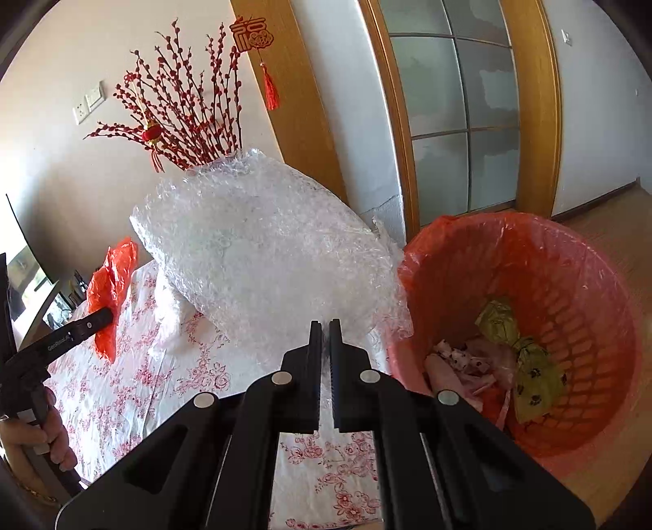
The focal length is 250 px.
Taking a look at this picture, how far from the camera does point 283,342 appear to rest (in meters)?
0.125

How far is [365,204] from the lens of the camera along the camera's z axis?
2.861ft

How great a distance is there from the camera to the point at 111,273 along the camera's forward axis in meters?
0.183

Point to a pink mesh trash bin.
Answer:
[571,285]

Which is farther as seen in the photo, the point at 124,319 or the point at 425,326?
the point at 124,319

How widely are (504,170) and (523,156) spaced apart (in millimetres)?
168

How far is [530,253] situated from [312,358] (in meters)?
0.307

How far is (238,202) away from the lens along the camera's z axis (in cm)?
15.0

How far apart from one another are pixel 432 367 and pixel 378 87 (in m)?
0.758

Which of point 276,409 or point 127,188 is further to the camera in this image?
point 127,188

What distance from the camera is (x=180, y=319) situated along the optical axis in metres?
0.276

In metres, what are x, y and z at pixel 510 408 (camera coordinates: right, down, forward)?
(0.261, 0.201, 0.237)

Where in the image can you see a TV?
(24,281)

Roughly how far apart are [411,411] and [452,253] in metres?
0.232

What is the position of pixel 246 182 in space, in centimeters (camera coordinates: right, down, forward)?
(-5.3, -5.6, 15.8)

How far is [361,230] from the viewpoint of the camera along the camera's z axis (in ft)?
0.459

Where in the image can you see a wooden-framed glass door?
(468, 122)

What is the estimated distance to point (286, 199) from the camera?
15.3cm

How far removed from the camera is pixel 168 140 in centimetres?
37.8
